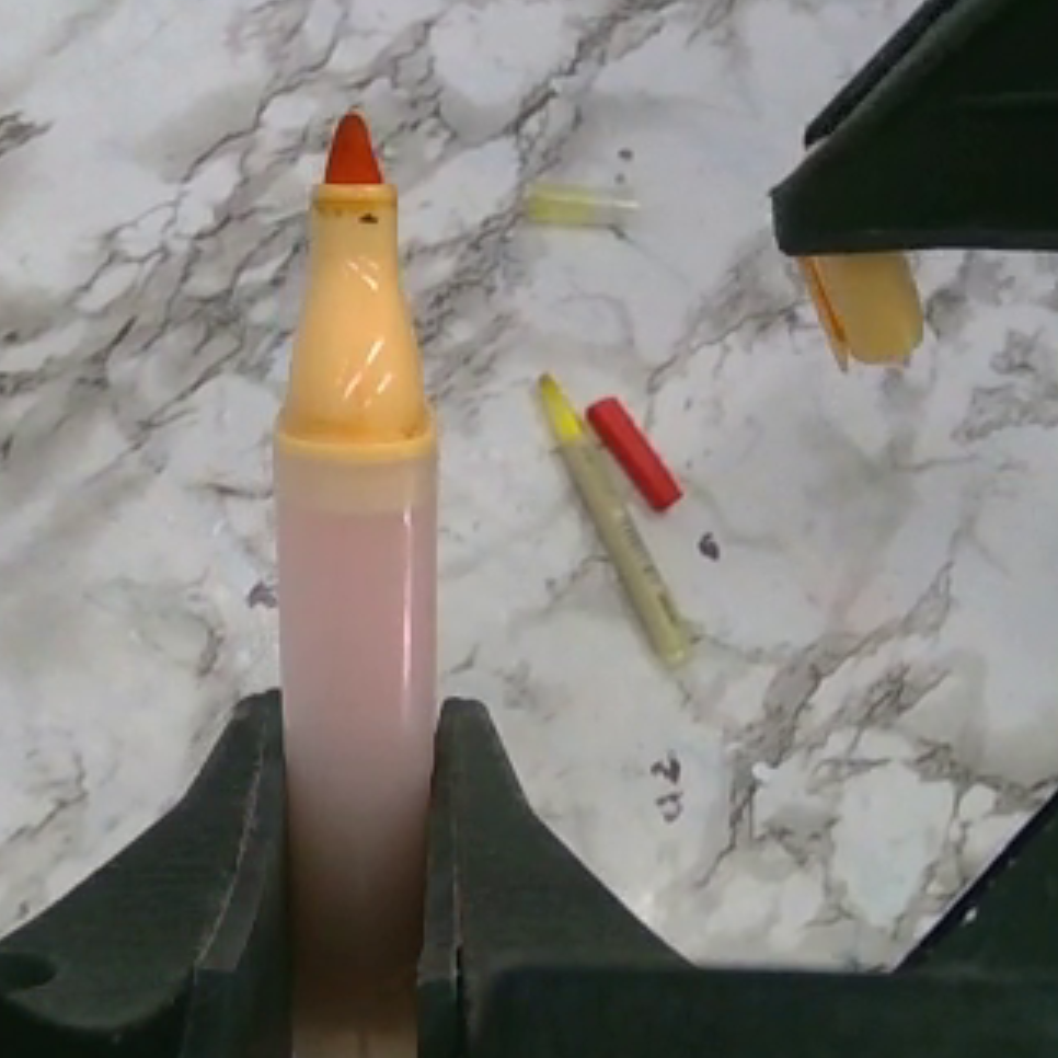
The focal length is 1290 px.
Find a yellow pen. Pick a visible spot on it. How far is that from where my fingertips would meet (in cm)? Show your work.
Where the fingertips would meet: pixel (376, 732), depth ≈ 14.9 cm
Yellow pen: pixel (602, 501), depth ≈ 41.8 cm
Ahead = object depth - fingertip depth = 41.8 - 14.9 = 26.9 cm
Right of the fingertips ≈ 6.1 cm
Down from the fingertips ≈ -4.1 cm
Total distance = √(ahead² + right² + down²) = √(26.9² + 6.1² + (-4.1)²) = 27.9 cm
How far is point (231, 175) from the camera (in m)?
0.426
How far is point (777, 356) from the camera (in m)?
0.469
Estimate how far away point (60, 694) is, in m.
0.354
